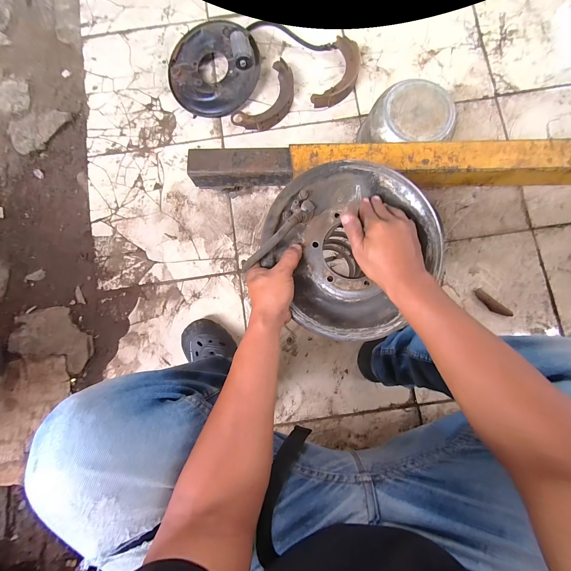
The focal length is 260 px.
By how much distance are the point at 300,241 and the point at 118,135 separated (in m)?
0.733

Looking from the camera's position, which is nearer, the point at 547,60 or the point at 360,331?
the point at 360,331

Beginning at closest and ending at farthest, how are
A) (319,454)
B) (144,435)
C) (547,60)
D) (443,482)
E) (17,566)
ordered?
(144,435), (443,482), (319,454), (17,566), (547,60)

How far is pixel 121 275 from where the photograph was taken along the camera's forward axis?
2.379ft

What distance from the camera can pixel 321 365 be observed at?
2.197 feet

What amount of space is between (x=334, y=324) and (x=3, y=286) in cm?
91.7

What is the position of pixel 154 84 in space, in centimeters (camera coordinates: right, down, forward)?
(-38.9, -59.6, 76.9)

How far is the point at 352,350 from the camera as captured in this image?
2.218ft

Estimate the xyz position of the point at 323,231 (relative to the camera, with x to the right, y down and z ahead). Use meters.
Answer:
(0.059, -0.082, 0.398)

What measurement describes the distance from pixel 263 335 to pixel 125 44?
1.023 m

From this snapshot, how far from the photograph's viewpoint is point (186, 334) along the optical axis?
644 millimetres

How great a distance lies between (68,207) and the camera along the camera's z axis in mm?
742

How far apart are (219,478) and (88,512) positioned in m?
0.106

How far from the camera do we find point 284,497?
309mm

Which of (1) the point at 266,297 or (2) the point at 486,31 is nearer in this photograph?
(1) the point at 266,297

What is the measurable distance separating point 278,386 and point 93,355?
1.628 feet

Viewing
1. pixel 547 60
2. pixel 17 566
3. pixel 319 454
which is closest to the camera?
pixel 319 454

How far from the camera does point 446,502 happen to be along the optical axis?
0.948 ft

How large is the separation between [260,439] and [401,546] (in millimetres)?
162

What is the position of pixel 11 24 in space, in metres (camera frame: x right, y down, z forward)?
(-0.844, -0.807, 0.802)

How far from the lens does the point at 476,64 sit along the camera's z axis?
745mm

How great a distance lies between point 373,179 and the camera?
40.4 centimetres

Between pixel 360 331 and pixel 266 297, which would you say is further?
pixel 360 331
